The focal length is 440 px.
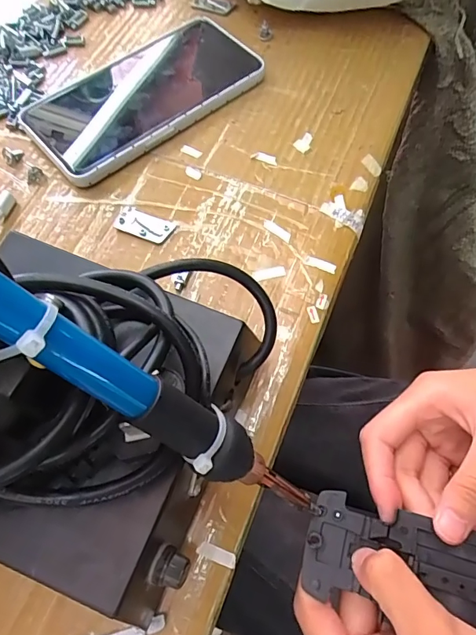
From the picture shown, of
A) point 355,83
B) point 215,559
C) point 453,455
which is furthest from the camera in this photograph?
point 355,83

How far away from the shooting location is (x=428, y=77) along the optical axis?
0.38 meters

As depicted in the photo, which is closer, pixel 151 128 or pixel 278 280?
pixel 278 280

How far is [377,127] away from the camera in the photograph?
31.5 cm

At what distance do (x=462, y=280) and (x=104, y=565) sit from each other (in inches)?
21.57

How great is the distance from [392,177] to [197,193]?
288 millimetres

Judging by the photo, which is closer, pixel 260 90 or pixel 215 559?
pixel 215 559

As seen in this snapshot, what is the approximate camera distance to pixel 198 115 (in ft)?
1.02

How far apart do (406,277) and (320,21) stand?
35.1 cm

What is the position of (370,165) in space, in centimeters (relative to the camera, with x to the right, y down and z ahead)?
(9.0, -10.3, 30.0)

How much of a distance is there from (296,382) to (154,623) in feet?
0.42

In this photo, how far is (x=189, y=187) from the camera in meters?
0.29

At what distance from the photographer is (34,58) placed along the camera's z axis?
33.8 cm

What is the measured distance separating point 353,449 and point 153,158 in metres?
0.31

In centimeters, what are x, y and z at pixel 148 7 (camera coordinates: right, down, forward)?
(-7.4, -25.7, 36.6)

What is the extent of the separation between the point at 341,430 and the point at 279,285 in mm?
217

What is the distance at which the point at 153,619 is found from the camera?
192 mm

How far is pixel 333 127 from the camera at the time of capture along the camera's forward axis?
0.31m

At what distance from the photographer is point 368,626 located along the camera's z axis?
0.20m

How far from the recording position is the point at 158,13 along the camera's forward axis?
0.37 m

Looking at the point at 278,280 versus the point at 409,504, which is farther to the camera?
the point at 278,280

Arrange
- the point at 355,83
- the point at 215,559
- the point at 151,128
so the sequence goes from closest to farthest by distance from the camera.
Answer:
the point at 215,559 → the point at 151,128 → the point at 355,83

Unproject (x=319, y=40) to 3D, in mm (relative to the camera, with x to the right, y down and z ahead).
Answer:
(63, -216, 345)
